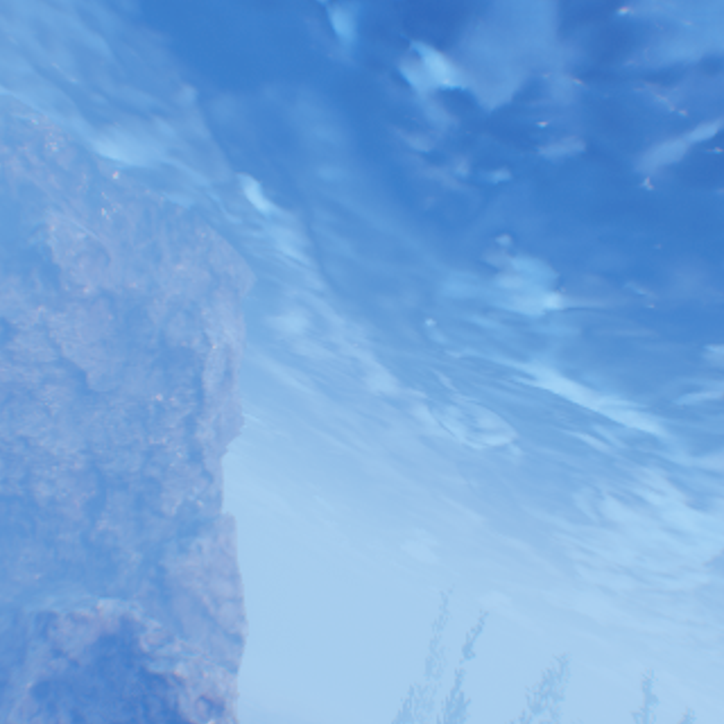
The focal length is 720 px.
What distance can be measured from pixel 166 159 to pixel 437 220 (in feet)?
23.8

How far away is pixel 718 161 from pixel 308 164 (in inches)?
321

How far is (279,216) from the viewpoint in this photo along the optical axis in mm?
18262

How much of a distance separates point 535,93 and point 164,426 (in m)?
11.3

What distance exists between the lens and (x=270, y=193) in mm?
17489

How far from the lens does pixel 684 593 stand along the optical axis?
33.2 meters

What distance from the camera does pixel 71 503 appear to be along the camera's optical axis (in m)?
16.8

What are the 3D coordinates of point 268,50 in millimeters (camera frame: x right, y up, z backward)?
(-1644, 5477, -13222)

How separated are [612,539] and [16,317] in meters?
24.6

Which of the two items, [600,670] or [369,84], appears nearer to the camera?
[369,84]

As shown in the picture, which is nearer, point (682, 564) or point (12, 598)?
point (12, 598)

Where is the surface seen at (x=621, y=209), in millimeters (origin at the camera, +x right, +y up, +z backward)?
(4567, 2650, -12757)

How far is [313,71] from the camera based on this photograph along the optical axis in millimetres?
13163

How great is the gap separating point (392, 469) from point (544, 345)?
61.6 feet

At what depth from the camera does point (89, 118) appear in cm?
1812

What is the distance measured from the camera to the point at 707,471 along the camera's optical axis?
809 inches

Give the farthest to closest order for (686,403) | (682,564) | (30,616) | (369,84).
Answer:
(682,564) → (686,403) → (30,616) → (369,84)

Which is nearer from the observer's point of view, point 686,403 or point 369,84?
point 369,84

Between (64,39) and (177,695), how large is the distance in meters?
13.2

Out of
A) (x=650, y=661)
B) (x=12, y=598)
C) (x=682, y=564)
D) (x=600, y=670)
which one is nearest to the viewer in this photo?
(x=12, y=598)

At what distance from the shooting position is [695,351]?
15.5 metres

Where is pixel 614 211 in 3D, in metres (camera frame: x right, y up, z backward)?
(4.49, 2.64, -12.88)

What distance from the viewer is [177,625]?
55.2 ft
